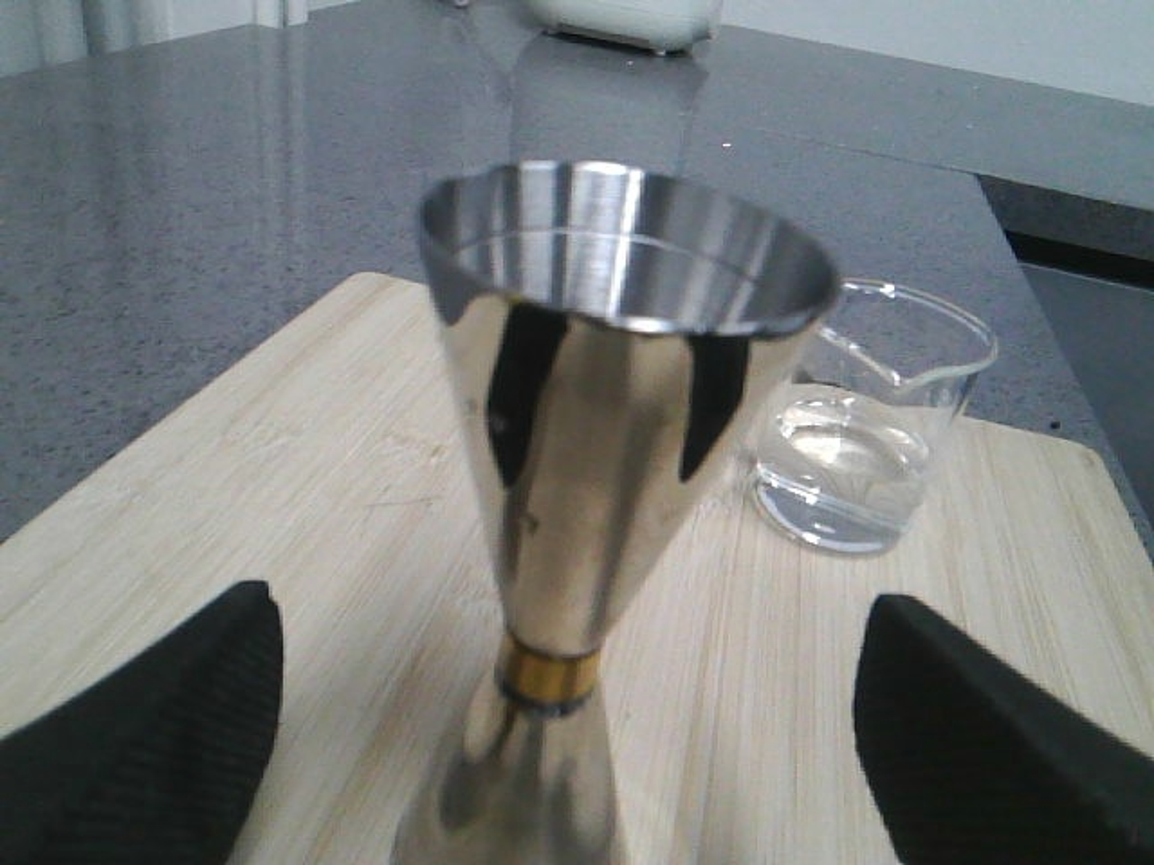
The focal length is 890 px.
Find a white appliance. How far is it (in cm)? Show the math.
Pixel: (659, 26)
Edges: (545, 27), (716, 27)
Span in pixels = 716 - 545 = 171 px
Real span ≈ 18.5 cm
Distance from the camera = focal length * real span / span in pixels = 890 * 18.5 / 171 = 96.3 cm
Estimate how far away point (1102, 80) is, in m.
1.18
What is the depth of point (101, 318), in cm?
32.1
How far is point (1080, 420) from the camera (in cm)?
37.2
